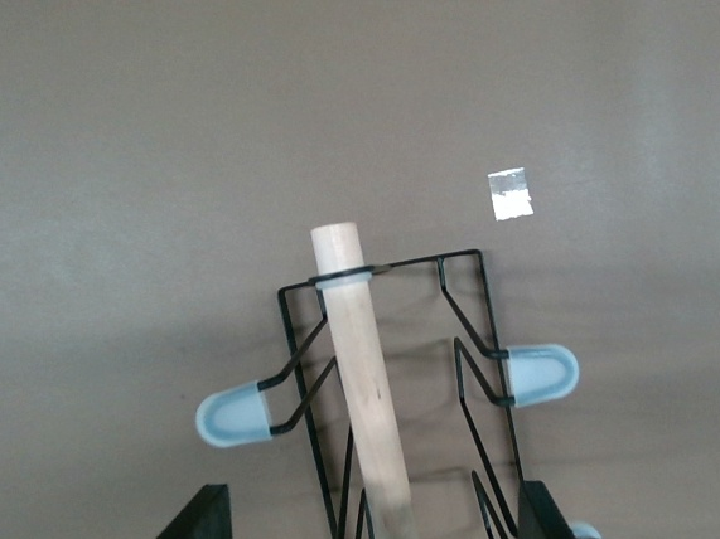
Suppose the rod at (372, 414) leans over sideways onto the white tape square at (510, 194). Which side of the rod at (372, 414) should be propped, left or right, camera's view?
right
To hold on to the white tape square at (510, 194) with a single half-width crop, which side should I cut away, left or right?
left
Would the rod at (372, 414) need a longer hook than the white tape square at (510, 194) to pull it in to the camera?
no
